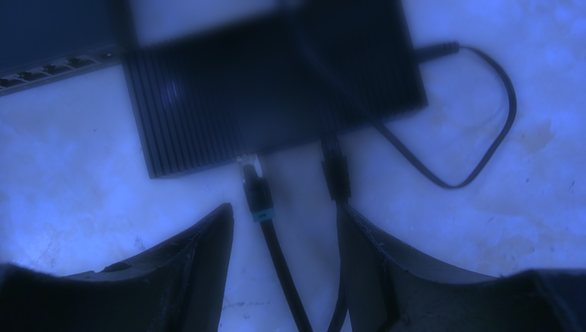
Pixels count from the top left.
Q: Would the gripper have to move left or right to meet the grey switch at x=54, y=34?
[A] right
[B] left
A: [B] left
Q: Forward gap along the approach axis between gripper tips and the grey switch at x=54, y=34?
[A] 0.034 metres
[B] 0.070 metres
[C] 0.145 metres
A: [B] 0.070 metres
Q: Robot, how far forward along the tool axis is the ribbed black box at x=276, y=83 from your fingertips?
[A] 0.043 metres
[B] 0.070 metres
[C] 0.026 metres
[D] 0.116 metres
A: [A] 0.043 metres
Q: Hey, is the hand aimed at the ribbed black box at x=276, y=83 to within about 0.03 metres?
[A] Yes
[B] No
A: [B] No
